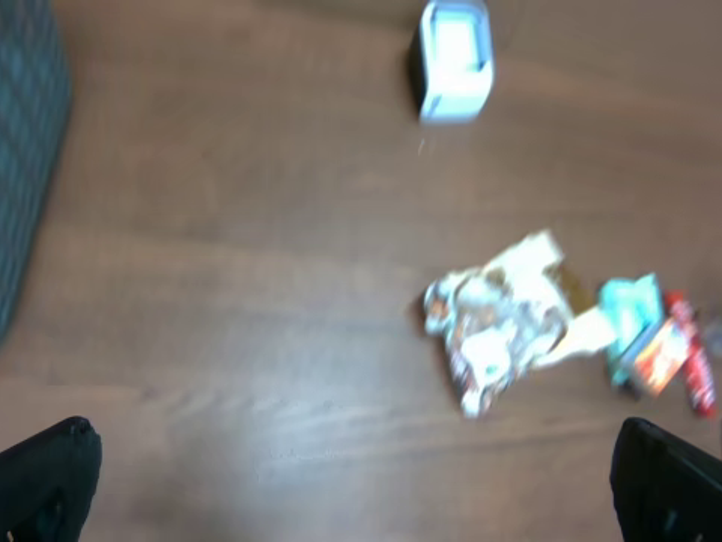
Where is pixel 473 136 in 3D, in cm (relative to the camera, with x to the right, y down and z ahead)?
(15.5, -18.7, 68.3)

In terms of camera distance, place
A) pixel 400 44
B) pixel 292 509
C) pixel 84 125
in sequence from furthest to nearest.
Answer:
pixel 400 44 > pixel 84 125 > pixel 292 509

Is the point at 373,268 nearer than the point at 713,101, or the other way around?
the point at 373,268

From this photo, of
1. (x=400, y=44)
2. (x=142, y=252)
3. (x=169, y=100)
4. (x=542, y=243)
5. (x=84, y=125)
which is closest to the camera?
(x=142, y=252)

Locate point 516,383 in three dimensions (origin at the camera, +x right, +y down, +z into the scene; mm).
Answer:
(180, 130, 570)

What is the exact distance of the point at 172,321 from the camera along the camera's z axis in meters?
0.502

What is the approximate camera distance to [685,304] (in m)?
0.663

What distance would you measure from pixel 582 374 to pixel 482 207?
0.788ft

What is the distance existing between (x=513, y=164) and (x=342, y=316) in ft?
1.094

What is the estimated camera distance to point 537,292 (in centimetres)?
58.7

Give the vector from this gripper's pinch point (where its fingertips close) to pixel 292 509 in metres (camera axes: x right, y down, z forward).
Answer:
(-0.063, 0.197, 0.374)

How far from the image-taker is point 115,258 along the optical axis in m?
0.511

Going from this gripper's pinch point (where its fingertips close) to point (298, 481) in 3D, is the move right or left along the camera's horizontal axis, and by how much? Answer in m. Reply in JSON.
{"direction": "left", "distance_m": 0.058}

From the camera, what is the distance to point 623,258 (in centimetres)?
67.0

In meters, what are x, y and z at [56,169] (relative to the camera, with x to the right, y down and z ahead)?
(-0.338, -0.113, 0.529)

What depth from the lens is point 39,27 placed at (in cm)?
44.8

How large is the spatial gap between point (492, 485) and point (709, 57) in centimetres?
84.2

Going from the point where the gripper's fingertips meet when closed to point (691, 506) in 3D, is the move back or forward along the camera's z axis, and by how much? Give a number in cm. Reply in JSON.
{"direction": "back", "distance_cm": 2.1}

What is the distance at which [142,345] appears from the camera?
48.7cm

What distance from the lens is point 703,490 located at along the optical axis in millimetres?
73

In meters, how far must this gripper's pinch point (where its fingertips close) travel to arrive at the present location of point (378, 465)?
0.439

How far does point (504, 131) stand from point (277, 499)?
1.824ft

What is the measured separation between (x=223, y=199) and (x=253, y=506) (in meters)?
0.329

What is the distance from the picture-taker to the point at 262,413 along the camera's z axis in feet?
1.617

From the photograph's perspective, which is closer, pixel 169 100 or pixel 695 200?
pixel 169 100

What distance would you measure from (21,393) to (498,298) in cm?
50.8

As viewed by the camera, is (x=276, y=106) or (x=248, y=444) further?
(x=276, y=106)
